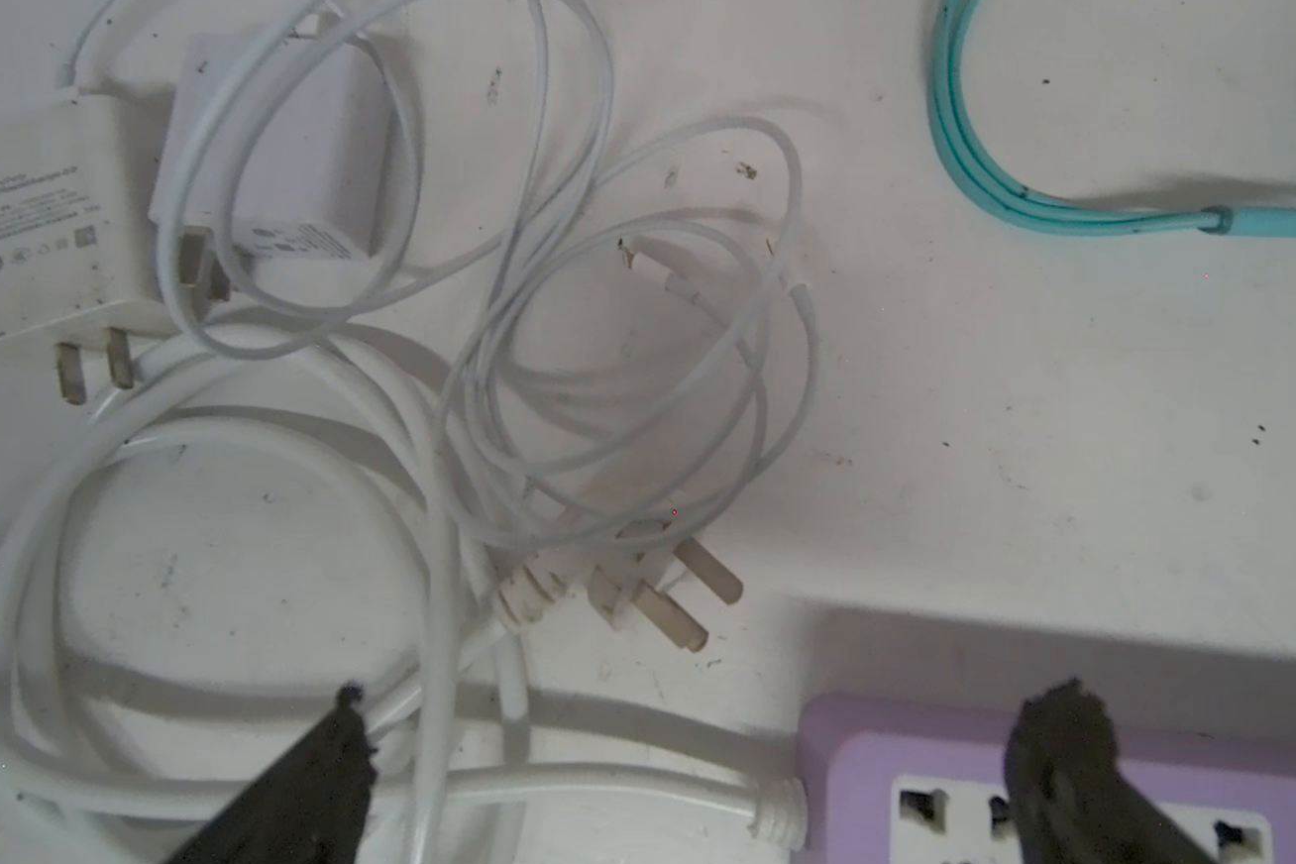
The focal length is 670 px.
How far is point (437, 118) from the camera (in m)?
0.211
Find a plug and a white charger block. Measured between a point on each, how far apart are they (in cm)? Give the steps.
Plug: at (61, 164), depth: about 18.0 cm
White charger block: at (312, 177), depth: about 17.8 cm
Gap in the image plane: about 6.9 cm
Depth gap = 18.0 - 17.8 = 0.2 cm
Distance = sqrt(gap in the image plane^2 + depth gap^2) = sqrt(6.9^2 + 0.2^2) = 6.9 cm
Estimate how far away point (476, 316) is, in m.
0.197
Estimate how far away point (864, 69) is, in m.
0.217
